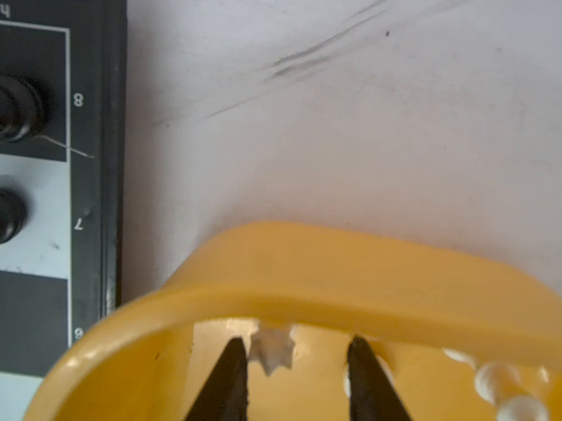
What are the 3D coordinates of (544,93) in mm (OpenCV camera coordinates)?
(86, -36, 112)

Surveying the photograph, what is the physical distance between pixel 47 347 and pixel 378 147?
0.411 ft

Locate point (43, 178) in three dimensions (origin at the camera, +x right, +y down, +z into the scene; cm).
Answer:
(-7.1, -1.0, 11.2)

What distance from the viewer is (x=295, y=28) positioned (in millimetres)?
111

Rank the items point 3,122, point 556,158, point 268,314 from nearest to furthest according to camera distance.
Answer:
point 268,314
point 3,122
point 556,158

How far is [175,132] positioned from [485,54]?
0.344 feet

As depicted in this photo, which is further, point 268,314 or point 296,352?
point 296,352

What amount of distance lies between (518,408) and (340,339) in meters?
0.058

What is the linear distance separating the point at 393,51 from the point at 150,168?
0.090 metres

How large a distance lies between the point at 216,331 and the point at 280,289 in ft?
0.281

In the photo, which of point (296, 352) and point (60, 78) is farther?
point (296, 352)

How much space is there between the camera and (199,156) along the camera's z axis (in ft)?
0.416

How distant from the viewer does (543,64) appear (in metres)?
0.109

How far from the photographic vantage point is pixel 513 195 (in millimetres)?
123

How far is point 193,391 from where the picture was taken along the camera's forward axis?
0.154m

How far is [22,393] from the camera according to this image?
138 mm

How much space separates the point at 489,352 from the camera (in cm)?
6.7

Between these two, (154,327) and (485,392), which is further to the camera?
(485,392)

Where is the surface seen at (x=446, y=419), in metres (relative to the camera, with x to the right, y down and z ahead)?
(0.063, 0.073, 0.150)

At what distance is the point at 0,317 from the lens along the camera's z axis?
0.423 ft

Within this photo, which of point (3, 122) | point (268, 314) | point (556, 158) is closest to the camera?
point (268, 314)

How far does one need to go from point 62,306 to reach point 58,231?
0.024 m

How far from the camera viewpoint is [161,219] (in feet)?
0.444
